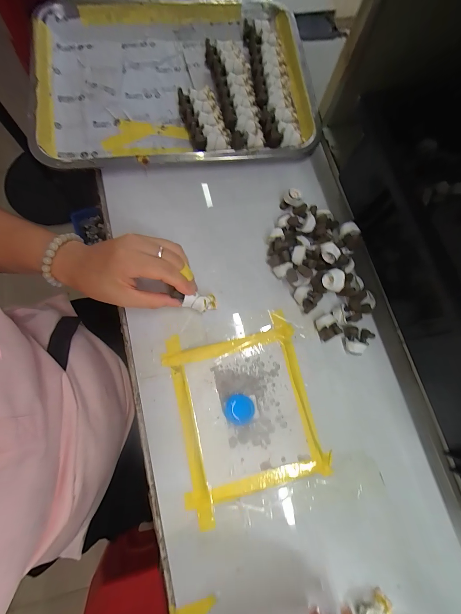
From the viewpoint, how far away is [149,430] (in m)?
0.269

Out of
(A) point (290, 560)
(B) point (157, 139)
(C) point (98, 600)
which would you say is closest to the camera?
(A) point (290, 560)

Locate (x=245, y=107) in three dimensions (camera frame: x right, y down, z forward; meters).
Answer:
(0.018, -0.246, 0.333)

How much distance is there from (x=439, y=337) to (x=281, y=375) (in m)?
0.178

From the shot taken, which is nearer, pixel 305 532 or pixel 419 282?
pixel 305 532

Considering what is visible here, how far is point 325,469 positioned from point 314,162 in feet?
1.174

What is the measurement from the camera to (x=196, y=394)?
0.278 m

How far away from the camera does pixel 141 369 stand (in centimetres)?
28.0

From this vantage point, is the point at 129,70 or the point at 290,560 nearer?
the point at 290,560

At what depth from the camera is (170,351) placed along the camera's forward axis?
289 millimetres

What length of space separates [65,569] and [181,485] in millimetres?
1026

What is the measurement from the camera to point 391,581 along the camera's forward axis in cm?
25.5

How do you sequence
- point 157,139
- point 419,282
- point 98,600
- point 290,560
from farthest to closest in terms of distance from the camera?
point 98,600 > point 157,139 > point 419,282 > point 290,560

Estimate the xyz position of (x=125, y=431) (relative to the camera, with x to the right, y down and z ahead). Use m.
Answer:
(-0.145, 0.171, 0.369)

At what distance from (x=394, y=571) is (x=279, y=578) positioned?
4.42 inches

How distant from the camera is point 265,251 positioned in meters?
0.324

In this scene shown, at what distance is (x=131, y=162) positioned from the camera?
0.318m

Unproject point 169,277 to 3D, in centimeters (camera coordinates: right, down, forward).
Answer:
(-5.6, -2.7, 24.5)

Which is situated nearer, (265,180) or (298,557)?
(298,557)

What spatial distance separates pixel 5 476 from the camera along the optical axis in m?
0.195

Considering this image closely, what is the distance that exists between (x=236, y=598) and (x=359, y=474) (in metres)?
0.160

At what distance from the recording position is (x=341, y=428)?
0.282 m
